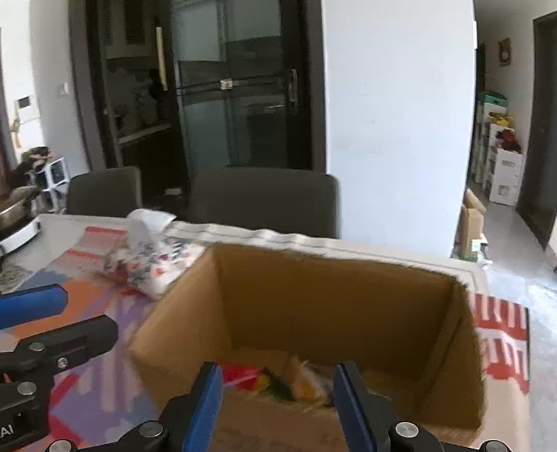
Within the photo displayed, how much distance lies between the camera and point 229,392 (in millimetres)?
156

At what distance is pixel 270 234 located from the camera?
2.129ft

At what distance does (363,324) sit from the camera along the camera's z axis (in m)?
0.28

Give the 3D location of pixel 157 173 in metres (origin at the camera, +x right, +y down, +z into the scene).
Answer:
(-1.009, -0.474, 2.532)

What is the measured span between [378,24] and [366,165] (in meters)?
0.61

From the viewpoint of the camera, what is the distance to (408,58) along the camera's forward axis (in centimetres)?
104.7

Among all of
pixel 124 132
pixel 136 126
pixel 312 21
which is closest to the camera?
pixel 312 21

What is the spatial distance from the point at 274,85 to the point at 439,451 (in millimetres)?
1506

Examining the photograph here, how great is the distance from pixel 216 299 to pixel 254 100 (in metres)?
1.33

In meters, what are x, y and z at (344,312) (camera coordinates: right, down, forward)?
(0.063, 0.080, 0.285)

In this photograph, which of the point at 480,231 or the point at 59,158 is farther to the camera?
the point at 59,158

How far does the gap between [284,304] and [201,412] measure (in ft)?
0.74

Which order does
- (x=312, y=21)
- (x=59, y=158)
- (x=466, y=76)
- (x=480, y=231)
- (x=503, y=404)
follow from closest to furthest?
(x=503, y=404) → (x=466, y=76) → (x=312, y=21) → (x=480, y=231) → (x=59, y=158)

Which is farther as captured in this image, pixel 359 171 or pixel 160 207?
pixel 160 207

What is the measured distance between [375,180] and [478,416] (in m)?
1.26

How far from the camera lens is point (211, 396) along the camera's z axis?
9.4 cm

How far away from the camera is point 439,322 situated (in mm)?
253

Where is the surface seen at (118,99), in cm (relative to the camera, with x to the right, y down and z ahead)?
(-141.5, -120.1, 245.0)

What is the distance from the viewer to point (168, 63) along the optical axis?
148.4 centimetres

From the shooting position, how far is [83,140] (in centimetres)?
177.4

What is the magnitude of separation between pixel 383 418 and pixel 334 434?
0.294 feet

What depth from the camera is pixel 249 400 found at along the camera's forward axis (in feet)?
0.50

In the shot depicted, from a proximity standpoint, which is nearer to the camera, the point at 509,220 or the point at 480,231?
the point at 480,231
